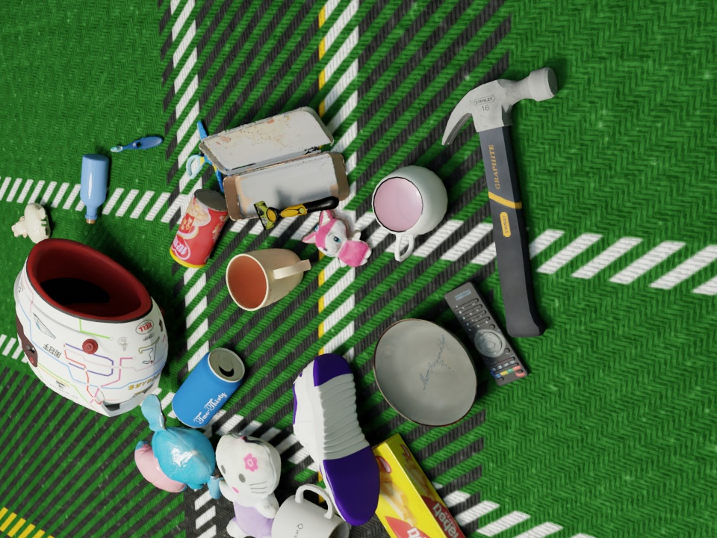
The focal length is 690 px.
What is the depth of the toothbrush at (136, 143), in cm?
122.6
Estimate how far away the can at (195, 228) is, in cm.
113.4
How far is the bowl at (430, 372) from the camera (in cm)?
92.7
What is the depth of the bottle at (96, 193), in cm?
130.1
